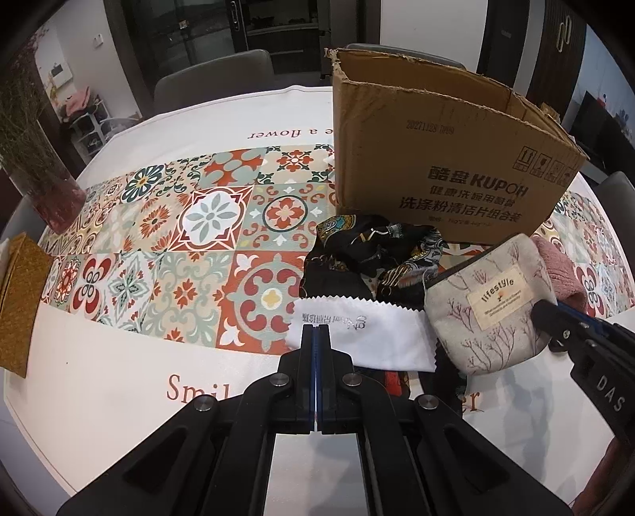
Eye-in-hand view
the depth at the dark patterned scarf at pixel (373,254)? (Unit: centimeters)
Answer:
17.8 centimeters.
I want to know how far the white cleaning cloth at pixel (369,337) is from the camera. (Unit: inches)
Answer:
6.5 inches.
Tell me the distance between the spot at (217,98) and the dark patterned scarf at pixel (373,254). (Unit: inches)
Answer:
25.4 inches.
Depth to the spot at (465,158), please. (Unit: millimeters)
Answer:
137 millimeters.
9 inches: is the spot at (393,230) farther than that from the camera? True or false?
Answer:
False.
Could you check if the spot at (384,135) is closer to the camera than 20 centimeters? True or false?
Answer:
True.
